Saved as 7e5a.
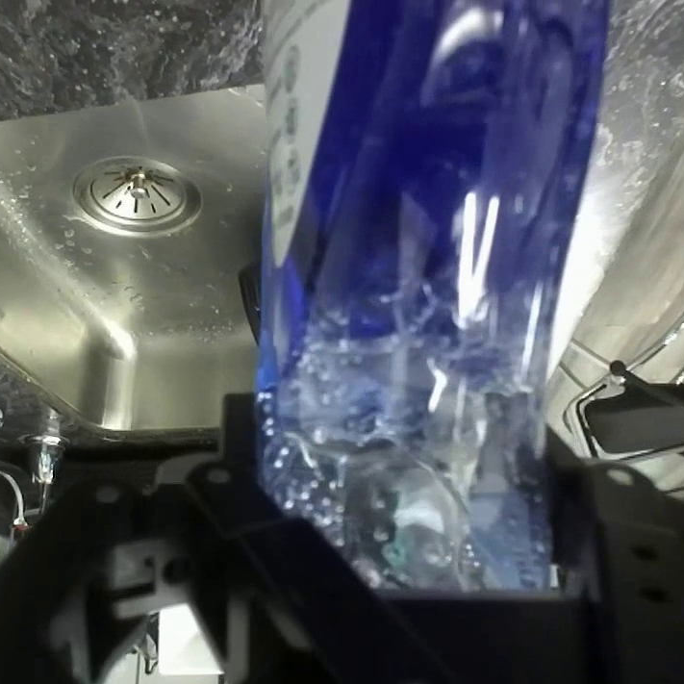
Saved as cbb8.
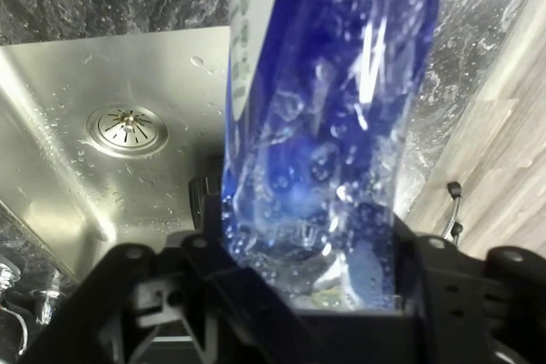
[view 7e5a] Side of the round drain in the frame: left.
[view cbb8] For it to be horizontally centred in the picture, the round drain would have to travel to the right.
